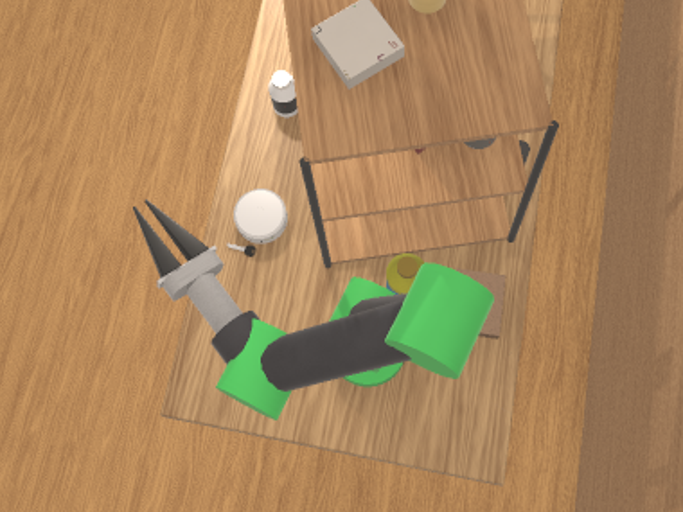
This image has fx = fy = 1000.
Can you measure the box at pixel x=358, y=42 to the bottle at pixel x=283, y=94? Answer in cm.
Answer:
45
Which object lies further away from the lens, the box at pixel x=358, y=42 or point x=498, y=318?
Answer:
point x=498, y=318
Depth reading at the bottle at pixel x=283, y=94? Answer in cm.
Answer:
161
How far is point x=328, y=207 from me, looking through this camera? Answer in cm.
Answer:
139
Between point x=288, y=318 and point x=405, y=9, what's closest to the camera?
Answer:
point x=405, y=9
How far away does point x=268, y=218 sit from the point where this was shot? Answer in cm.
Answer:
160
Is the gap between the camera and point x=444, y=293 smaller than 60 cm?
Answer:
No
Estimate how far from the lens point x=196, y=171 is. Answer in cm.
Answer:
252
